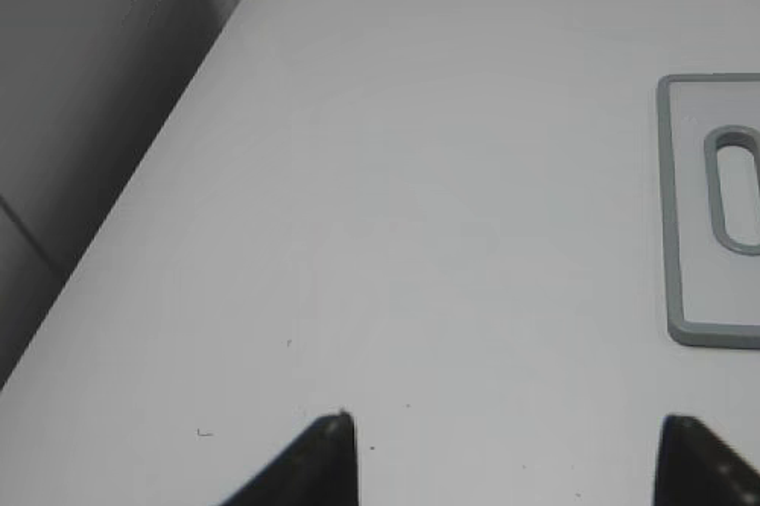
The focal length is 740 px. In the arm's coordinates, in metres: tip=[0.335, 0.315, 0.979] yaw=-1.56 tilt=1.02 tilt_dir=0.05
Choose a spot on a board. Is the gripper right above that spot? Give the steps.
Board: pixel (684, 234)
Spot straight below the gripper: below the picture
Gap right in the picture ≈ 0.098 m
Gap up in the picture ≈ 0.241 m
Picture right, in the arm's axes = (cos(yaw), sin(yaw)) = (cos(-1.56), sin(-1.56)) = (0.011, -1.000)
Picture up, in the arm's axes = (-sin(yaw), cos(yaw)) = (1.000, 0.011)
Move = gap right * picture right + gap up * picture up = 0.098 * (0.011, -1.000) + 0.241 * (1.000, 0.011) = (0.242, -0.095) m
Goal = tip + move = (0.335, 0.315) + (0.242, -0.095) = (0.577, 0.220) m
Length of the move = sqrt(0.242^2 + (-0.095)^2) = 0.260 m
Lined up (within 0.02 m)? 0.260 >= 0.02, so no
